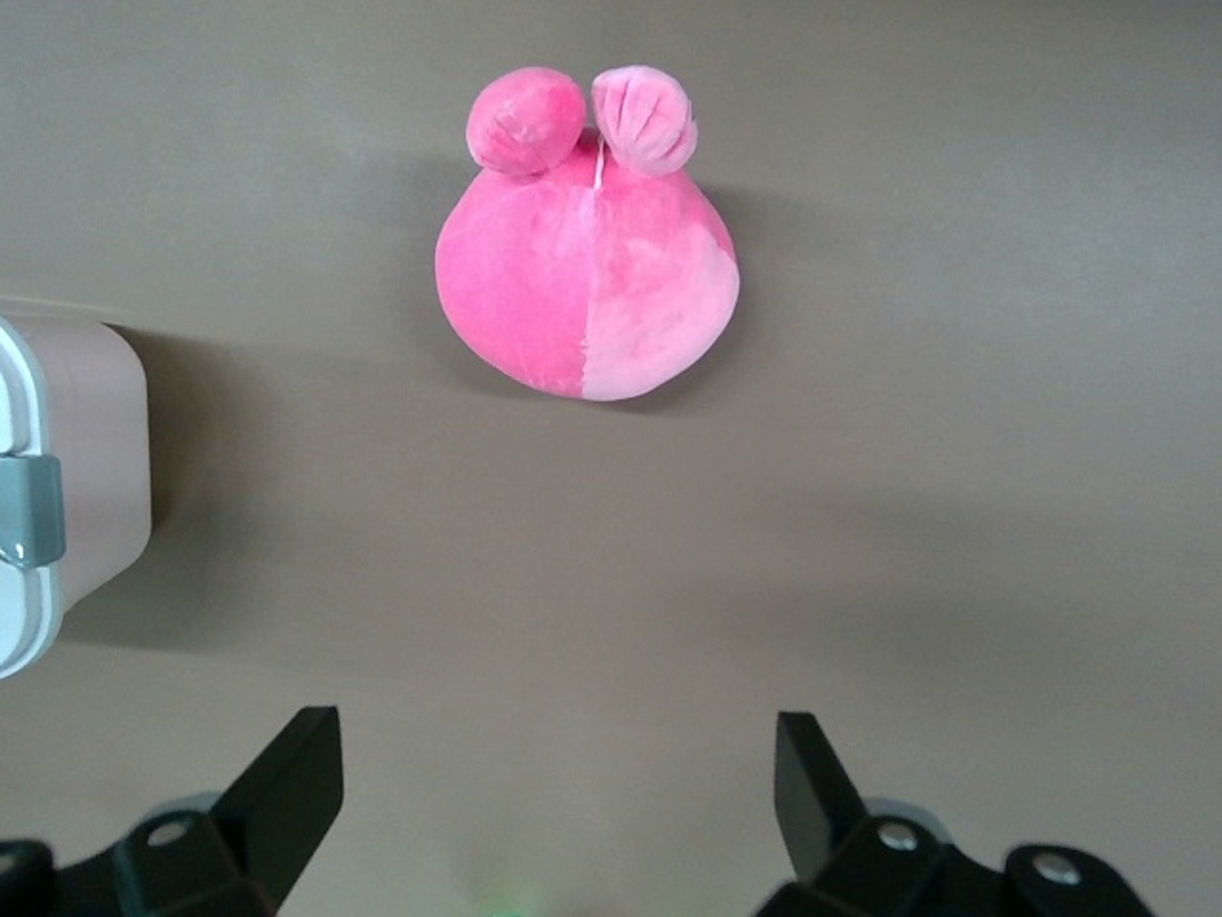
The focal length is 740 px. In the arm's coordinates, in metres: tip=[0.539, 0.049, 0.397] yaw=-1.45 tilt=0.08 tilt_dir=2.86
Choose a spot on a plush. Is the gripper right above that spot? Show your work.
Plush: at (587, 268)
Going straight down, the gripper lands at: (612, 439)
Error right in the image: about -0.008 m
Error up in the image: about 0.116 m
Image right, in the arm's axes = (cos(yaw), sin(yaw)) = (cos(-1.45), sin(-1.45)) = (0.121, -0.993)
Image up, in the arm's axes = (-sin(yaw), cos(yaw)) = (0.993, 0.121)
Move = error right * image right + error up * image up = -0.008 * (0.121, -0.993) + 0.116 * (0.993, 0.121) = (0.114, 0.022) m
Goal = tip + move = (0.539, 0.049) + (0.114, 0.022) = (0.653, 0.071) m
Distance to move = sqrt(0.114^2 + 0.022^2) = 0.116 m
Lined up (within 0.02 m)? 0.116 >= 0.02, so no
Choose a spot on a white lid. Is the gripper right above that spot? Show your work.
White lid: at (31, 612)
Going straight down, the gripper lands at: (612, 439)
Error right in the image: about -0.344 m
Error up in the image: about -0.076 m
Image right, in the arm's axes = (cos(yaw), sin(yaw)) = (cos(-1.45), sin(-1.45)) = (0.121, -0.993)
Image up, in the arm's axes = (-sin(yaw), cos(yaw)) = (0.993, 0.121)
Move = error right * image right + error up * image up = -0.344 * (0.121, -0.993) + (-0.076) * (0.993, 0.121) = (-0.117, 0.332) m
Goal = tip + move = (0.539, 0.049) + (-0.117, 0.332) = (0.422, 0.381) m
Distance to move = sqrt((-0.117)^2 + 0.332^2) = 0.352 m
Lined up (within 0.02 m)? 0.352 >= 0.02, so no
